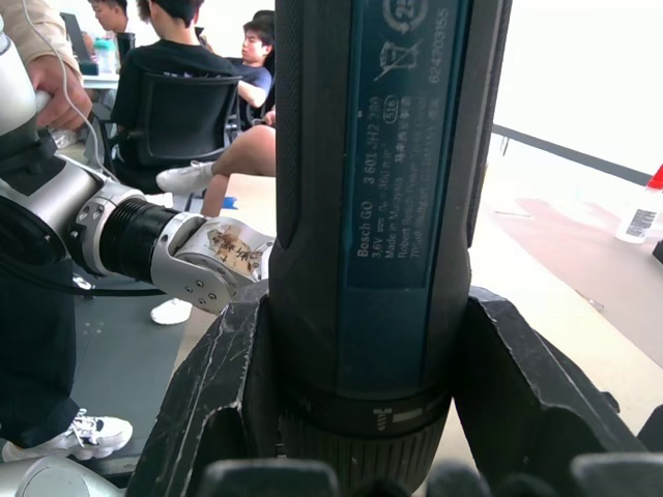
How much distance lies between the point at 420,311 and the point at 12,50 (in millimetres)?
272

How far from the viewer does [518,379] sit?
6.1 cm

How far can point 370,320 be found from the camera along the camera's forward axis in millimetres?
66

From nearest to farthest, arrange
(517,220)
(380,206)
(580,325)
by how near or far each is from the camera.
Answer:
1. (380,206)
2. (580,325)
3. (517,220)

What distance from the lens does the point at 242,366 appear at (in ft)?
0.200

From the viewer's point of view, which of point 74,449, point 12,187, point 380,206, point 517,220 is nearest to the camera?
point 380,206

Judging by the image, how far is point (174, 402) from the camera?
0.060 meters

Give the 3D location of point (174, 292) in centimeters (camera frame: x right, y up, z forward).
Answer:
(-10.5, -2.6, 26.7)

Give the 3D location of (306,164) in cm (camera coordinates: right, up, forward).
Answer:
(-0.4, 1.3, 6.1)

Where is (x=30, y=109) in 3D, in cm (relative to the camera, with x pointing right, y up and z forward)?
(-18.1, 8.6, 23.8)

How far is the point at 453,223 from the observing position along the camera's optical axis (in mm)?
64

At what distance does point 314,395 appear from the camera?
7.4 cm

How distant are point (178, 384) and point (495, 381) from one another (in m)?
0.050

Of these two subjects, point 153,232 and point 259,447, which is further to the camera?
point 153,232

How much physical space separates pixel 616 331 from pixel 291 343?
1.350 feet

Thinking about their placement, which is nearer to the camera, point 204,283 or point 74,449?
point 204,283

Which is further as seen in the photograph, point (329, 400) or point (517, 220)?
point (517, 220)

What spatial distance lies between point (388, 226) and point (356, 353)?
2.2 cm

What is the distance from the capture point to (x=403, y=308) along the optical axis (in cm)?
6.6

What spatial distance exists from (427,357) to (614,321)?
417 mm

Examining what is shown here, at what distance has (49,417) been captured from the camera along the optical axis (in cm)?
81.6

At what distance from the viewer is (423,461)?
8.4cm

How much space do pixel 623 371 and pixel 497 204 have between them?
1.299 feet
